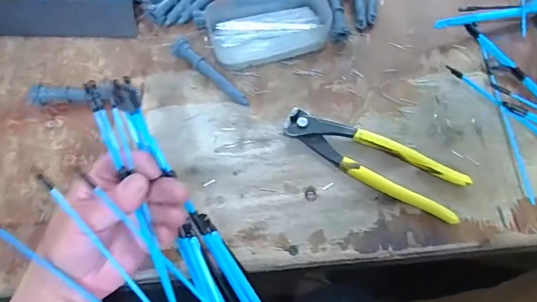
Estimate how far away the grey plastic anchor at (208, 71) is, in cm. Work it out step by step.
Edges: (175, 40), (245, 105)
Physical size across the view ≈ 9.1 cm
Size in pixels = √((245 − 175)² + (105 − 40)²) = 96 px
Focal length ≈ 420 px
Distance = focal length × physical size ÷ size in pixels = 420 × 9.1 ÷ 96 = 39.8 cm
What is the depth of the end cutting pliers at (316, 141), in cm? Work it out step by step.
Edges: (285, 134), (455, 214)
Physical size across the view ≈ 16.6 cm
Size in pixels = √((455 − 285)² + (214 − 134)²) = 188 px
Distance = focal length × physical size ÷ size in pixels = 420 × 16.6 ÷ 188 = 37.1 cm
